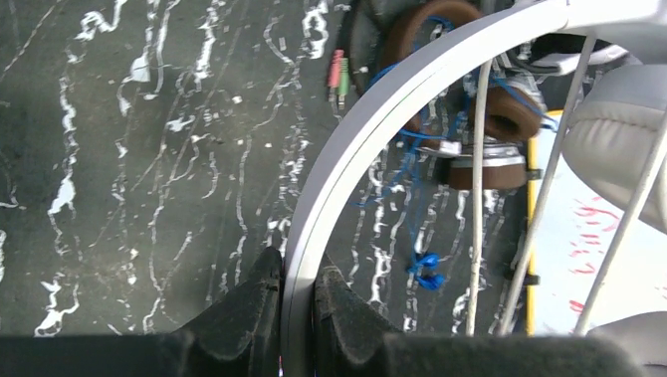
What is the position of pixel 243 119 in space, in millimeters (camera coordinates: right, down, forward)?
(-78, -59, 372)

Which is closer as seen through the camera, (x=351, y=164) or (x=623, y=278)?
(x=351, y=164)

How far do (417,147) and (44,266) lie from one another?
0.358m

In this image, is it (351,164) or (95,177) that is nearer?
(351,164)

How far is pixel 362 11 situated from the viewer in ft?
1.386

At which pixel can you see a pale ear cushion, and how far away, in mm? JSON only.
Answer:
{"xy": [612, 151], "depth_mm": 118}

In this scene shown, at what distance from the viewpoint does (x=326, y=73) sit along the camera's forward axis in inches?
16.17

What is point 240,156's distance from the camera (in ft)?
1.231

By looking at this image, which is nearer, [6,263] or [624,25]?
[624,25]

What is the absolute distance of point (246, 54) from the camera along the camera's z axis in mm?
365

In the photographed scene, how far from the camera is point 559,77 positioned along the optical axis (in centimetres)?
55.5

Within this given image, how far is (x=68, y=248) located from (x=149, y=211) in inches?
2.56

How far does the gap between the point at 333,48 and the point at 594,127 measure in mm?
318

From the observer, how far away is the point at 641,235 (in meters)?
0.548

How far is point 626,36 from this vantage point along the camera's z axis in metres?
0.113

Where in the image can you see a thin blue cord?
[427, 265]

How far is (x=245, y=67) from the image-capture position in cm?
36.6

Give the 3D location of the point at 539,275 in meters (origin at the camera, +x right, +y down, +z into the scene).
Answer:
(0.280, 0.119, 0.601)

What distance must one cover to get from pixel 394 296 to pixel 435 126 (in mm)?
201
